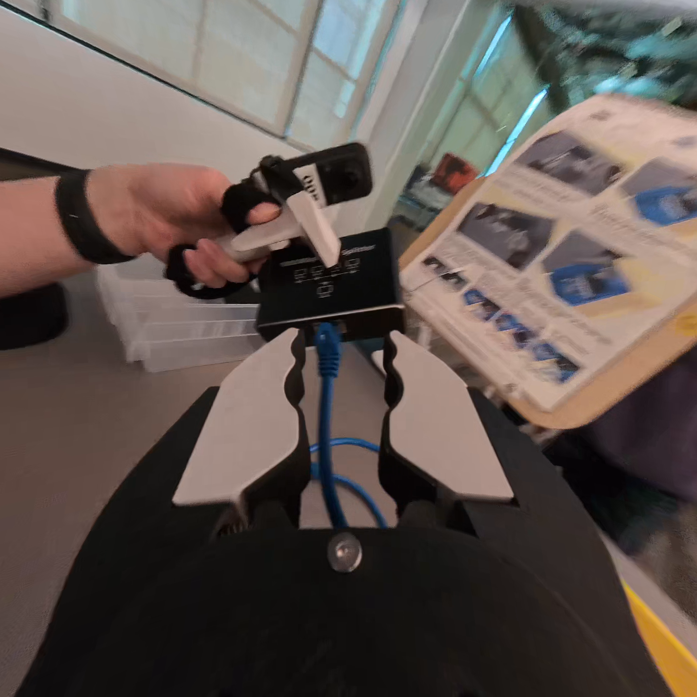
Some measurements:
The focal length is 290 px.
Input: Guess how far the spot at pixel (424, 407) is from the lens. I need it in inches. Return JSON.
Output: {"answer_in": 3.4}
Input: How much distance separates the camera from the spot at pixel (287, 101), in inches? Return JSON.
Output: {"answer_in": 101.2}
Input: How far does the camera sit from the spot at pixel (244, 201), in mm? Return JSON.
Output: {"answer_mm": 185}
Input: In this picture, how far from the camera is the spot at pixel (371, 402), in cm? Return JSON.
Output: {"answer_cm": 44.5}
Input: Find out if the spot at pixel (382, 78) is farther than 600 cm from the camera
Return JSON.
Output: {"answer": false}
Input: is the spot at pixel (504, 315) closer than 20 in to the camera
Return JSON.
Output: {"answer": true}
